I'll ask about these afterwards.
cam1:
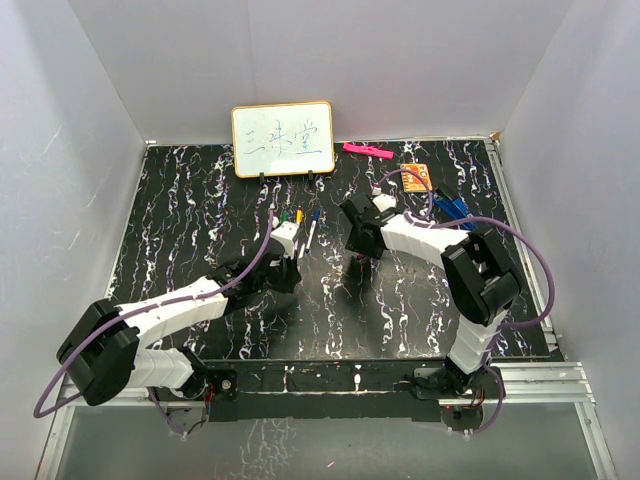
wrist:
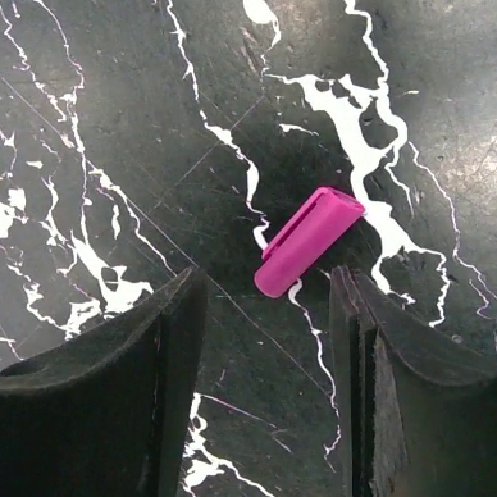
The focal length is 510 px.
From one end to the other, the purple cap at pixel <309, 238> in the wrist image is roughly 4.2 centimetres.
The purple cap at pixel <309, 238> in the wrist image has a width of 1.5 centimetres.
